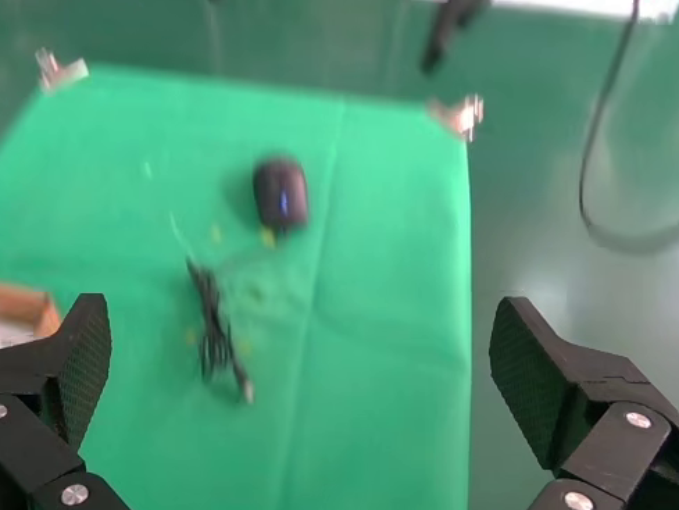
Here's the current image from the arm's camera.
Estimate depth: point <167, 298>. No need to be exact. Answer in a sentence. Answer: Point <167, 298> appears at a camera distance of 56 centimetres.
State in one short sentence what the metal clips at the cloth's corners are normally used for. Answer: They are normally used to hold a cloth or sheet in place.
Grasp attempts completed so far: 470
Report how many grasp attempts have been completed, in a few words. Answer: 470 grasp attempts
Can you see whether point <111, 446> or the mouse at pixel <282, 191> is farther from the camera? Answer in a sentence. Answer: For point <111, 446> versus the mouse at pixel <282, 191>, the deeper object is the mouse at pixel <282, 191>.
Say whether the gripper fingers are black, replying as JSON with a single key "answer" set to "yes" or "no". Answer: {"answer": "yes"}
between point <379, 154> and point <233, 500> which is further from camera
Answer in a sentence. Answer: Of point <379, 154> and point <233, 500>, the one with the larger depth is point <379, 154>.
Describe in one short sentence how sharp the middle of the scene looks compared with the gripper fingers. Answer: The middle of the scene is blurry, while the gripper fingers look fairly sharp.
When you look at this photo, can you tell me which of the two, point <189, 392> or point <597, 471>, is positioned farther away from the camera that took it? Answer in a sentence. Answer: In terms of distance to the camera, between point <189, 392> and point <597, 471> the larger belongs to point <189, 392>.
